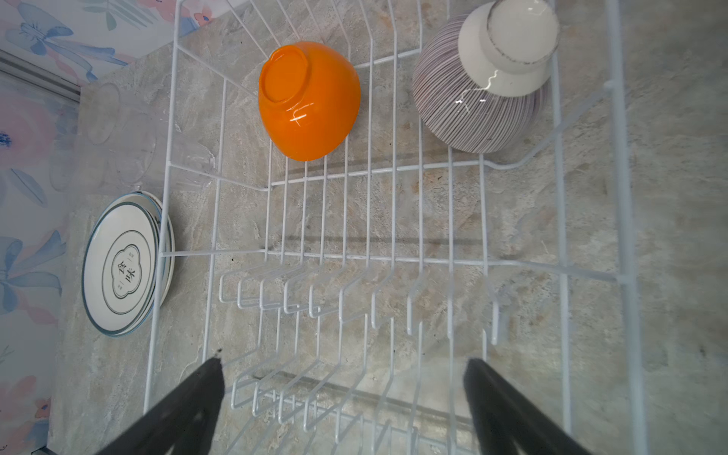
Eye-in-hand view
farther of the spot at pixel (402, 281) and the spot at pixel (347, 50): spot at pixel (347, 50)
the orange bowl at (309, 100) ↔ the spot at pixel (489, 267) distance (centimetres): 22
the spot at pixel (130, 110) depth from viewpoint (centimetres): 48
true distance the spot at pixel (347, 50) to the spot at pixel (85, 394) (centimetres): 70
the orange bowl at (309, 100) depth estimate (centimetres): 24
the spot at pixel (85, 394) depth (centimetres): 47
